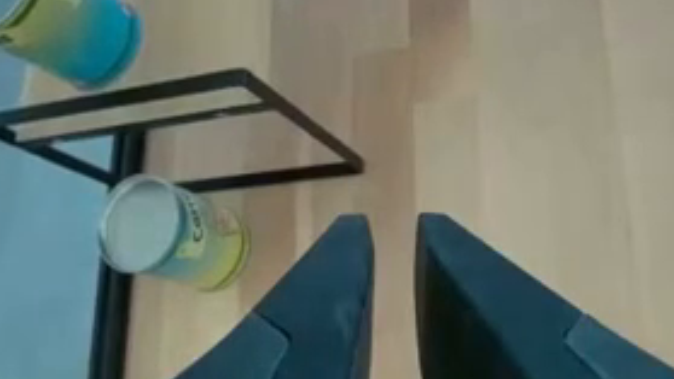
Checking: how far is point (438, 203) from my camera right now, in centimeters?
Approximately 55.6 centimeters.
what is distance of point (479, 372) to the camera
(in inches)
Approximately 3.1 inches.
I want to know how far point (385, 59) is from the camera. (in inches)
Approximately 23.7 inches.
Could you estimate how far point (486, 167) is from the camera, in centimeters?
Approximately 54.8 centimeters.
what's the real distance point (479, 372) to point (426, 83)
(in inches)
Approximately 20.3 inches.
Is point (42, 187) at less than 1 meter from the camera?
No.
